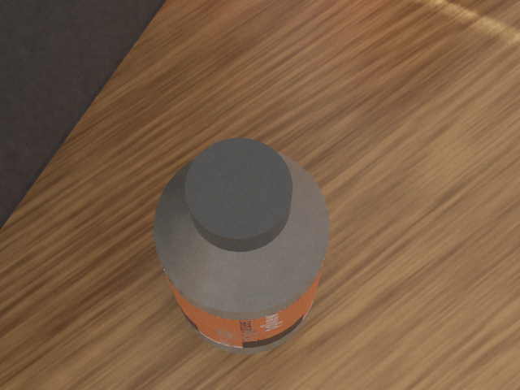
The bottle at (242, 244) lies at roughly 23 cm from the camera.
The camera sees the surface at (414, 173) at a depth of 36 cm.
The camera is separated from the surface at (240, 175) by 23 cm.
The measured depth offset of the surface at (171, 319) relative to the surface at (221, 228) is 11 cm.
